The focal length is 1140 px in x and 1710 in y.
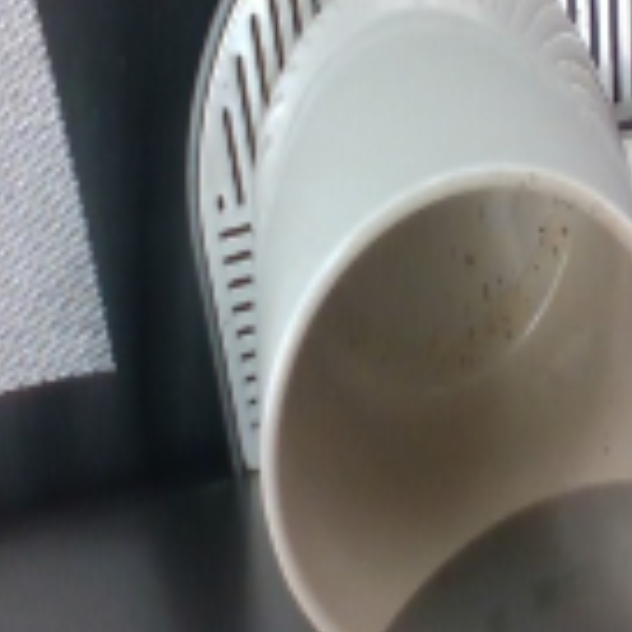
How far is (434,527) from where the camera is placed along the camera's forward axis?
0.300 meters

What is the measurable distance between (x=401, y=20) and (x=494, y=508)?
89mm

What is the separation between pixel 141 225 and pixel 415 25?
0.362 feet

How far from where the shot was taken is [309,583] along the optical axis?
25.7 cm

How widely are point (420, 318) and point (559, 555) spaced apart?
7.40 inches

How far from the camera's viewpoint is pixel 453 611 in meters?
0.143

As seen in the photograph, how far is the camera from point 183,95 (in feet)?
1.102

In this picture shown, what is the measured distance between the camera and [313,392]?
0.297 metres

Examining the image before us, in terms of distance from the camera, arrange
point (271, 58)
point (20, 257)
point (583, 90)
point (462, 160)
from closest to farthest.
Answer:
point (462, 160)
point (583, 90)
point (271, 58)
point (20, 257)

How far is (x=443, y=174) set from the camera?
0.734ft

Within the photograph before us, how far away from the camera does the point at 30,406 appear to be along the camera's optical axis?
37.1 centimetres

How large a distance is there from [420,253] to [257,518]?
0.073 m

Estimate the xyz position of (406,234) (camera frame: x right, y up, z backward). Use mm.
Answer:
(26, 15, -321)

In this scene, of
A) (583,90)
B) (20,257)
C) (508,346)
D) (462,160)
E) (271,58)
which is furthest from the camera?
(20,257)

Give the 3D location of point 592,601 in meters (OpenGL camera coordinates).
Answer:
(0.032, -0.022, -0.133)

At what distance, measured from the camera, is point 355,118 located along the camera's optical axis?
0.258m

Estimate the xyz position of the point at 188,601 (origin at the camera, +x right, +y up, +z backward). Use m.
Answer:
(-0.036, -0.054, -0.326)

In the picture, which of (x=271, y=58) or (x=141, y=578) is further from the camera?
(x=141, y=578)

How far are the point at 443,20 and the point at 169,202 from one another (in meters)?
0.107

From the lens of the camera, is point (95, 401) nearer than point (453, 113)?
No

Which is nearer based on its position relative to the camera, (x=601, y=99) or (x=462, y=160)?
(x=462, y=160)

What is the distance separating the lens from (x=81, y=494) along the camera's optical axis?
1.217ft
